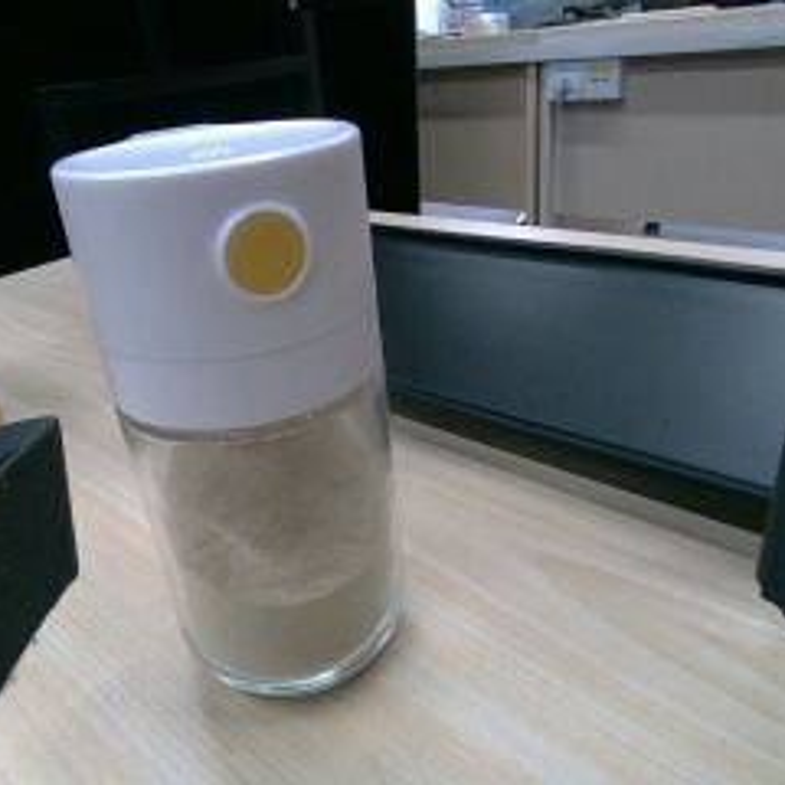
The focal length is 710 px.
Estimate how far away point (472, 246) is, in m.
0.506
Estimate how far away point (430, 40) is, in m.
1.635
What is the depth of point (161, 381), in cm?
13.4
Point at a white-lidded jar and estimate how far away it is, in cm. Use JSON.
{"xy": [214, 210], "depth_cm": 11.6}
